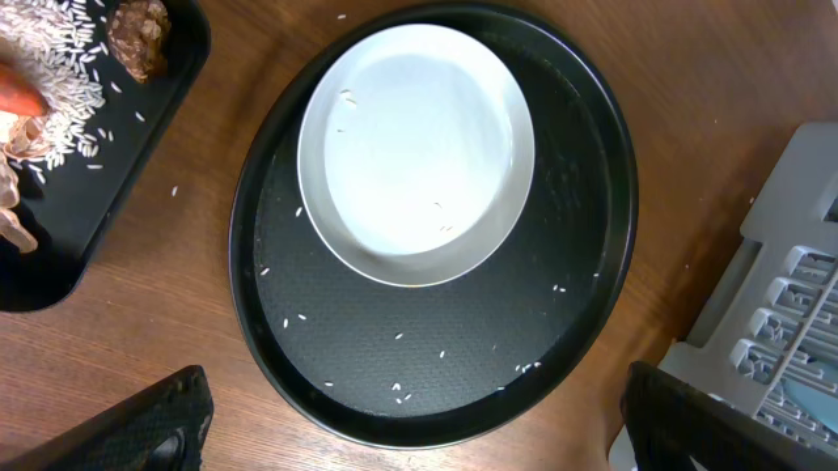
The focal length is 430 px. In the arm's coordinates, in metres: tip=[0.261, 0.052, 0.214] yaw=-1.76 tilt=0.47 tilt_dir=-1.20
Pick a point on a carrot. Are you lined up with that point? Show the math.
Carrot: at (21, 98)
Where the gripper would land: (293, 220)
Offset right in the picture: about -0.133 m
Offset up in the picture: about 0.074 m
Picture right, in the arm's axes = (cos(yaw), sin(yaw)) = (cos(-1.76), sin(-1.76)) = (-0.188, -0.982)
Picture up, in the arm's axes = (-sin(yaw), cos(yaw)) = (0.982, -0.188)
Move = offset right * picture right + offset up * picture up = -0.133 * (-0.188, -0.982) + 0.074 * (0.982, -0.188) = (0.098, 0.117) m
New position = tip + move = (0.261, 0.052) + (0.098, 0.117) = (0.359, 0.169) m
Length of the move = sqrt(0.098^2 + 0.117^2) = 0.153 m
Lined up (within 0.02 m)? 0.153 >= 0.02, so no
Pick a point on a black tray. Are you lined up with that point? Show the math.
Black tray: at (495, 318)
Where the gripper would land: (293, 220)
Offset right in the picture: about 0.177 m
Offset up in the picture: about -0.104 m
Picture right, in the arm's axes = (cos(yaw), sin(yaw)) = (cos(-1.76), sin(-1.76)) = (-0.188, -0.982)
Picture up, in the arm's axes = (-sin(yaw), cos(yaw)) = (0.982, -0.188)
Move = offset right * picture right + offset up * picture up = 0.177 * (-0.188, -0.982) + (-0.104) * (0.982, -0.188) = (-0.135, -0.154) m
New position = tip + move = (0.261, 0.052) + (-0.135, -0.154) = (0.126, -0.102) m
Length of the move = sqrt((-0.135)^2 + (-0.154)^2) = 0.205 m
Lined up (within 0.02 m)? 0.205 >= 0.02, so no
